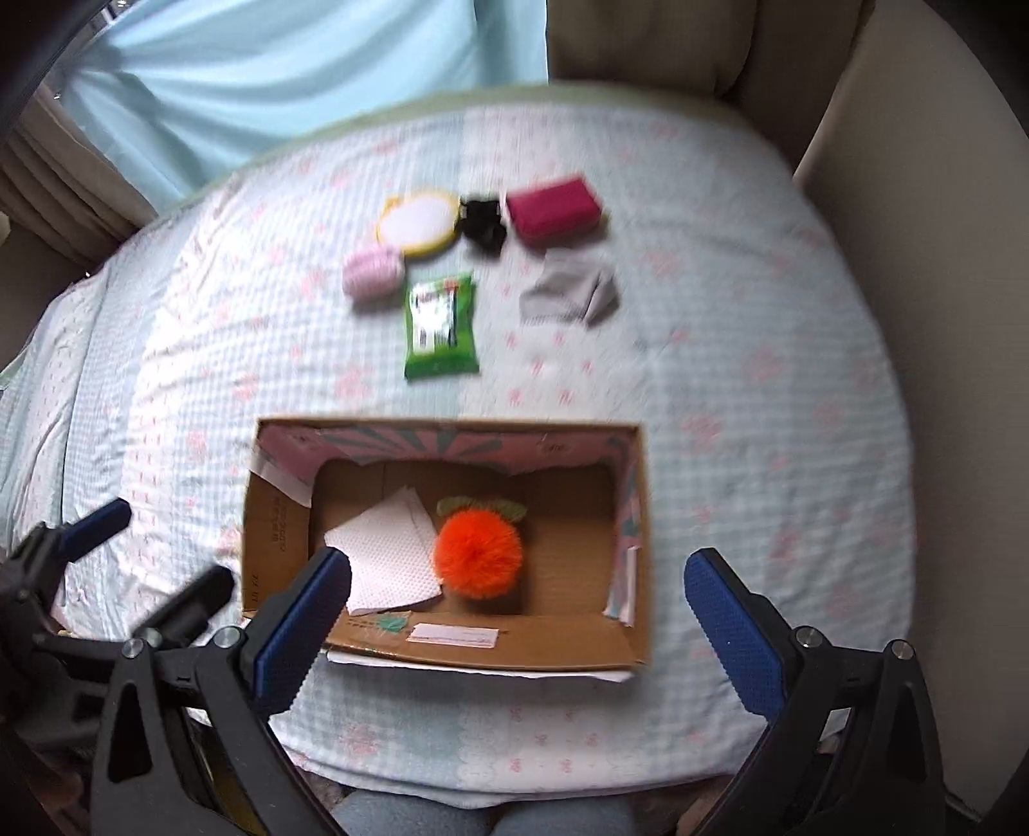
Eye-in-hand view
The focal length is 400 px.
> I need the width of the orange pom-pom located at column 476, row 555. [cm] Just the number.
6.7
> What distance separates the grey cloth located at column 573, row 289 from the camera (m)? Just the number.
0.377
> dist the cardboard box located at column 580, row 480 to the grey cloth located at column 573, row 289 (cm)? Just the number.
19.2
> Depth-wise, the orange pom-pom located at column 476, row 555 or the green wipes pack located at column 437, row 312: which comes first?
orange pom-pom
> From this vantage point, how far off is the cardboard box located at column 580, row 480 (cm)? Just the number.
33.5
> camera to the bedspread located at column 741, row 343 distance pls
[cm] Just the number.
35.4
